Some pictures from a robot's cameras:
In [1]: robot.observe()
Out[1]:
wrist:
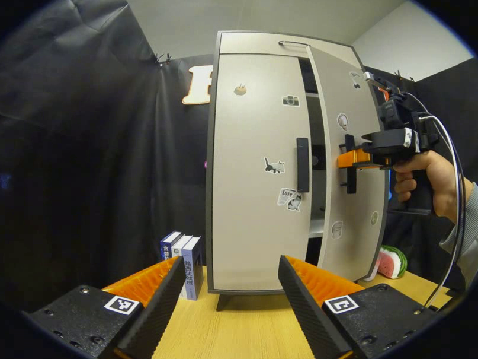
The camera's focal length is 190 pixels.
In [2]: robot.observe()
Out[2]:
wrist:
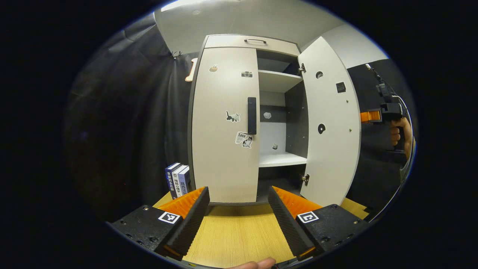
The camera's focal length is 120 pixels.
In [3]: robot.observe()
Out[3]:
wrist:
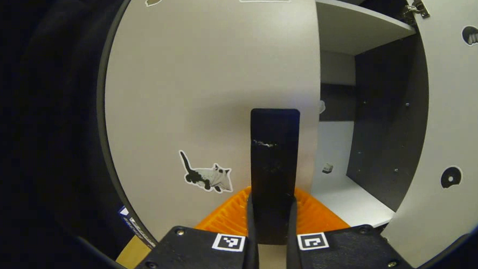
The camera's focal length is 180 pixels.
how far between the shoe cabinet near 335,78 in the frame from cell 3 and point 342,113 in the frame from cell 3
The direct distance between the shoe cabinet near 335,78 in the frame from cell 3 and point 342,113 in the frame from cell 3 works out to 125 mm.
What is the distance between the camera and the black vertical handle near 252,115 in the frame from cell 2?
The black vertical handle near 252,115 in the frame from cell 2 is at a depth of 382 mm.
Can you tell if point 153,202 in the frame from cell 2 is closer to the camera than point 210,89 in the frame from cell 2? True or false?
False
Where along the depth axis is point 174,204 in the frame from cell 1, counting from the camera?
Seen from the camera, point 174,204 in the frame from cell 1 lies at a depth of 947 mm.
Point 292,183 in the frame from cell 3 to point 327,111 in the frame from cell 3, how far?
Taking depth into account, point 292,183 in the frame from cell 3 and point 327,111 in the frame from cell 3 are 430 mm apart.
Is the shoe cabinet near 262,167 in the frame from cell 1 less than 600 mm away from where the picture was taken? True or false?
True
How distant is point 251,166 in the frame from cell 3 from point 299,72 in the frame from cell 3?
The distance from point 299,72 in the frame from cell 3 to point 251,166 in the frame from cell 3 is 89 mm.
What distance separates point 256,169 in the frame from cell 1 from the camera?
Point 256,169 in the frame from cell 1 sits 443 mm from the camera.
